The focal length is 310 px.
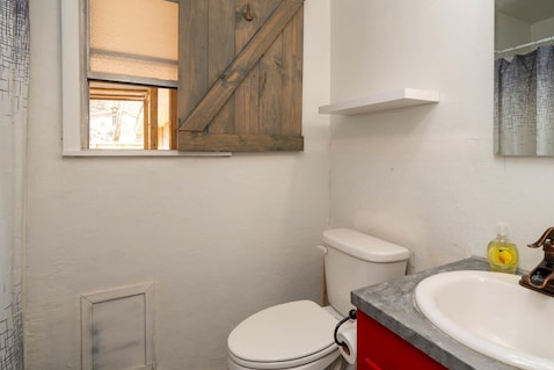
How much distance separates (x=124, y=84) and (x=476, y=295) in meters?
1.69

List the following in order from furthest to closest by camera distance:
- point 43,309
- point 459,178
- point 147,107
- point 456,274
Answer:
1. point 147,107
2. point 43,309
3. point 459,178
4. point 456,274

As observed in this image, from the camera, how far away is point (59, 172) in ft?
4.44

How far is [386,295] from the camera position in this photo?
84 centimetres

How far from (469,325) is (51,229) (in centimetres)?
160

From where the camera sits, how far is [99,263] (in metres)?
1.45

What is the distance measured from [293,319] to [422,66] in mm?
1227

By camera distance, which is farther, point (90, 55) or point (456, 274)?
point (90, 55)

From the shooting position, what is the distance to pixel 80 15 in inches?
54.1

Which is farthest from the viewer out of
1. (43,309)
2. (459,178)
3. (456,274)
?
(43,309)

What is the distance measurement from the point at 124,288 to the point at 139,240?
0.74ft

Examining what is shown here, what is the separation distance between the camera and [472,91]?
42.2 inches

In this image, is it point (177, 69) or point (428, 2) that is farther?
point (177, 69)

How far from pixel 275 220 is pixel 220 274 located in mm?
412

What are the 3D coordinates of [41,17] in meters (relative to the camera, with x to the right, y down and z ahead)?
(-0.97, -0.69, 1.28)

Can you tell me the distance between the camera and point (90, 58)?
1.45 meters

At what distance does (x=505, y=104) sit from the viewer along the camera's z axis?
97 centimetres

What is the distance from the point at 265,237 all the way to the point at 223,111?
2.42 feet

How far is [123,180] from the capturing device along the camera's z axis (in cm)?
146

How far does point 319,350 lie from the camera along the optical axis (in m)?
1.16

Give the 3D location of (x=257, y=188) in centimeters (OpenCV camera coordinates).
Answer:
(-10, 2, 173)

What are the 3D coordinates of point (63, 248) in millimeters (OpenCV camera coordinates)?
(-919, 271, 1386)
